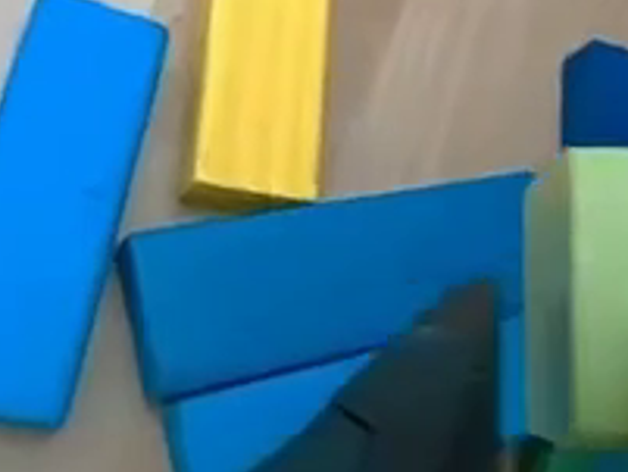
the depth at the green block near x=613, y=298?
about 9.8 cm
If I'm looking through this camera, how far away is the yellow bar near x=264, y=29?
about 20.4 cm
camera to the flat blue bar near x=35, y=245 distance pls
about 17.8 cm
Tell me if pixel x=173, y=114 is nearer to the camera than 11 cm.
no
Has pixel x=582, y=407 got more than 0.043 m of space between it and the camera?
yes
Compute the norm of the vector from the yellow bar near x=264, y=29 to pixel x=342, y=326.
about 6.1 cm
